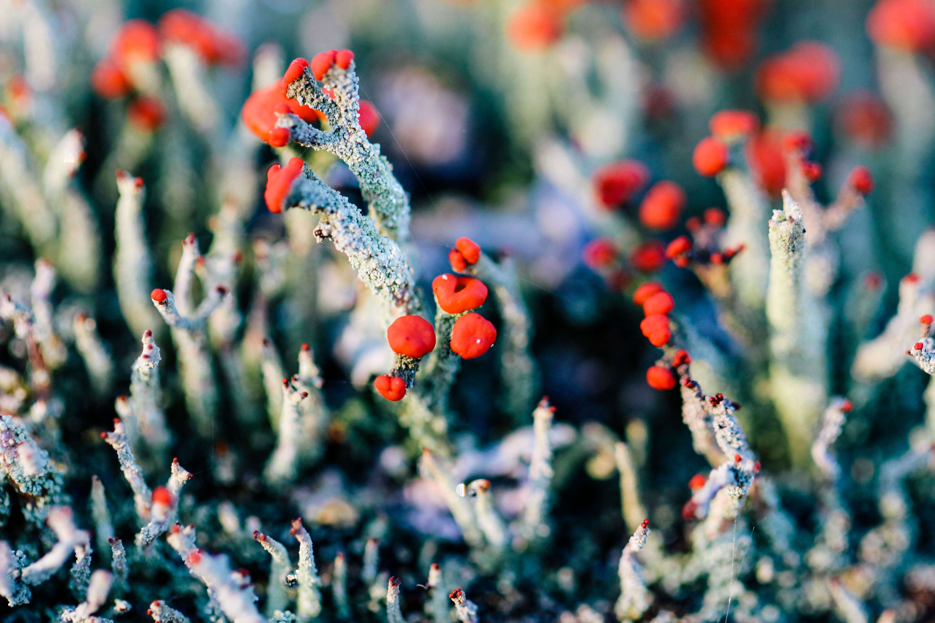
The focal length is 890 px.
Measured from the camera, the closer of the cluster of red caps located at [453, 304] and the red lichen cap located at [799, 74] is the cluster of red caps.
